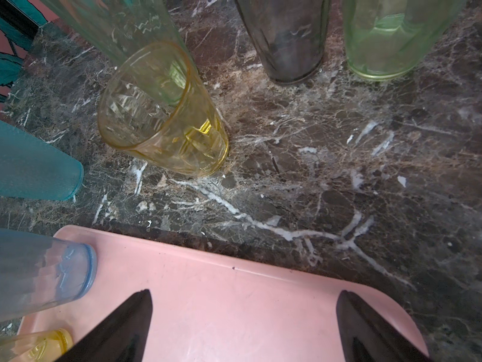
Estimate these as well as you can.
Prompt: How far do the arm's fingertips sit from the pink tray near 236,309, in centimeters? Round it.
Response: Around 9 centimeters.

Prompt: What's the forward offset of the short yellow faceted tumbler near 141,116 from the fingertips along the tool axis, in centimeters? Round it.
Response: Around 13 centimeters.

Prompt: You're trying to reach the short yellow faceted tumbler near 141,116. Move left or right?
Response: Left.

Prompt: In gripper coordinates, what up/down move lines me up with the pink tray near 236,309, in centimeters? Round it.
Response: Down by 7 centimeters.

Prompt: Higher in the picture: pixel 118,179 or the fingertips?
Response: Pixel 118,179.

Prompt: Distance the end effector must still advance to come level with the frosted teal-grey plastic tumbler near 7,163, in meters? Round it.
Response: Around 0.14 meters.

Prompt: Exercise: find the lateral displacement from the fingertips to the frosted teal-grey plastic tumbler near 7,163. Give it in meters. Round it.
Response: Left by 0.25 meters.

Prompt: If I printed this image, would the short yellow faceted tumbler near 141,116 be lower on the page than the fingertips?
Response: No.

